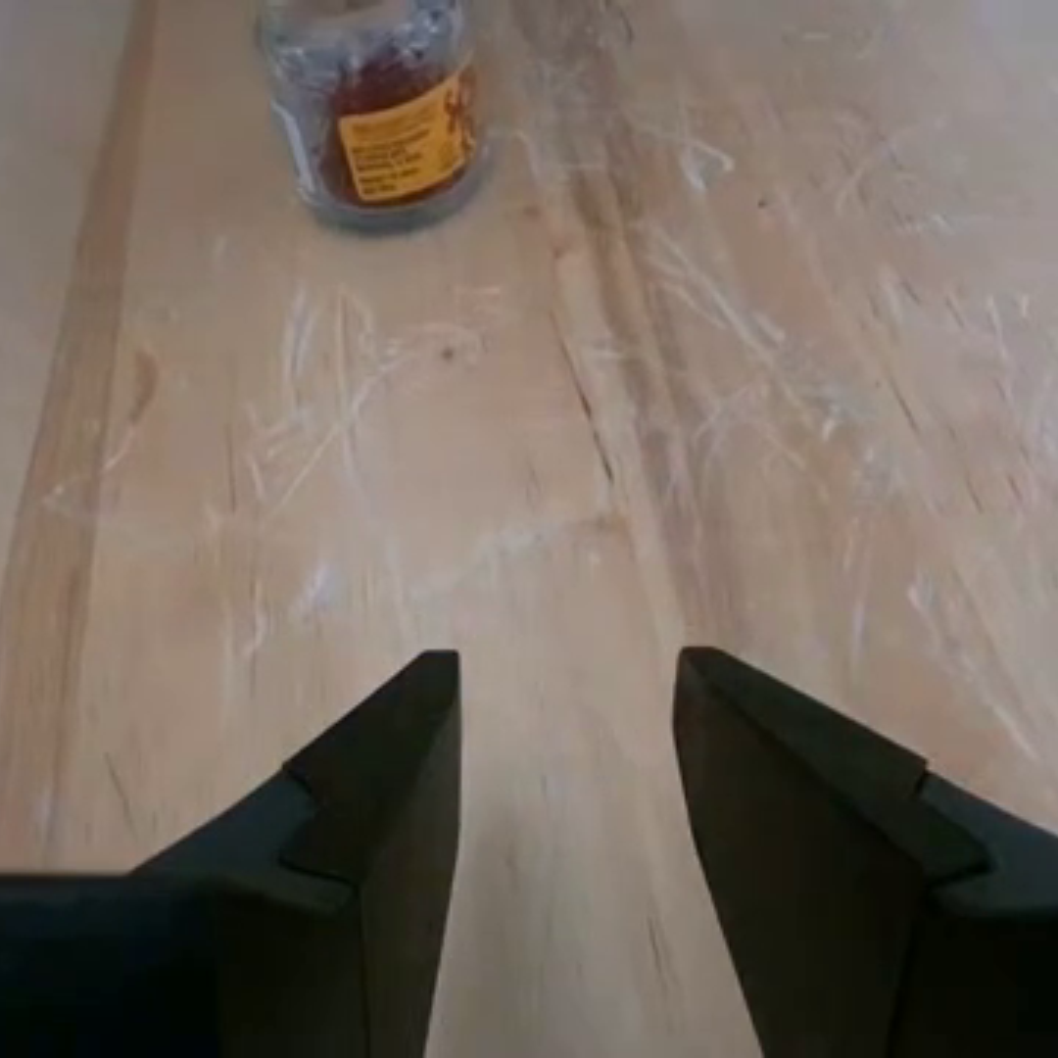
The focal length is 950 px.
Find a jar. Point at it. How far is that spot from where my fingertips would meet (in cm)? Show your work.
Where the fingertips would meet: at (548, 706), depth ≈ 11.0 cm
Jar: at (371, 57), depth ≈ 17.2 cm
Forward = object depth − fingertip depth = 17.2 − 11.0 = 6.2 cm
Right of the fingertips ≈ -2.6 cm
Down from the fingertips ≈ -10.7 cm
Distance = √(forward² + right² + down²) = √(6.2² + (-2.6)² + (-10.7)²) = 12.6 cm
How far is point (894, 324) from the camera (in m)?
0.16
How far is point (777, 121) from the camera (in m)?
0.20
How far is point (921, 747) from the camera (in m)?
0.12
